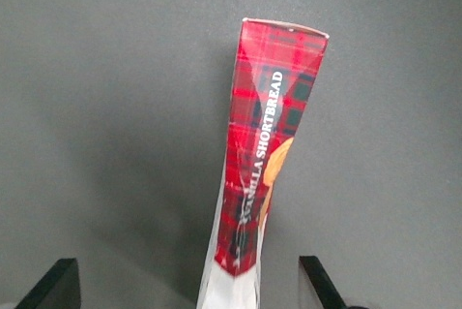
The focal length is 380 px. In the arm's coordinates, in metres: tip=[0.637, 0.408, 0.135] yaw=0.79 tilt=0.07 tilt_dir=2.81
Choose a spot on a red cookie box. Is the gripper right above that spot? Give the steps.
Red cookie box: pixel (269, 137)
Where the gripper would land: (202, 190)
Gap right in the picture ≈ 0.038 m
Gap up in the picture ≈ 0.052 m
Picture right, in the arm's axes = (cos(yaw), sin(yaw)) = (cos(0.79), sin(0.79)) = (0.704, 0.710)
Picture up, in the arm's axes = (-sin(yaw), cos(yaw)) = (-0.710, 0.704)
Move = gap right × picture right + gap up × picture up = 0.038 × (0.704, 0.710) + 0.052 × (-0.710, 0.704) = (-0.010, 0.064) m
New position = tip + move = (0.637, 0.408) + (-0.010, 0.064) = (0.627, 0.472) m
Distance to move = √((-0.010)² + 0.064²) = 0.065 m
Lined up (within 0.02 m)? 0.065 ≥ 0.02, so no
